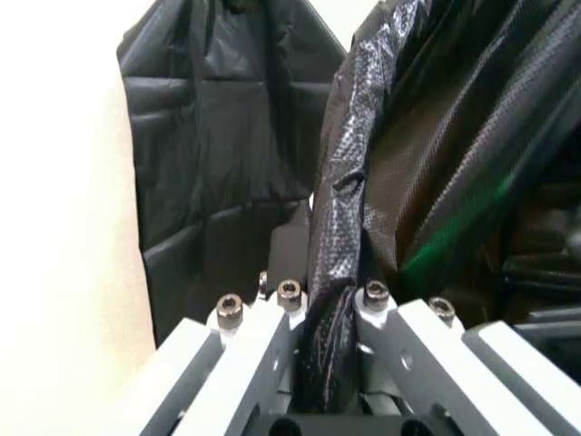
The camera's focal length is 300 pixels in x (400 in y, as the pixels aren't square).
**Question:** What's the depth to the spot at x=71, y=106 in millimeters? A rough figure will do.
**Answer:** About 298 mm

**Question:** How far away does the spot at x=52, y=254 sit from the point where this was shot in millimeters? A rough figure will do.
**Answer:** About 309 mm

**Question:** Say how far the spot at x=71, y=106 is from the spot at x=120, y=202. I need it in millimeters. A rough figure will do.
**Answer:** About 86 mm

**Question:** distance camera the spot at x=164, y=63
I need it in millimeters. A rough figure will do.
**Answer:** About 290 mm

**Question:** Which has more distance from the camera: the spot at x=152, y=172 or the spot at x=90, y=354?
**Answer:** The spot at x=90, y=354

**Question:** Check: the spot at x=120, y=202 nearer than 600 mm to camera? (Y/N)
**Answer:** Y

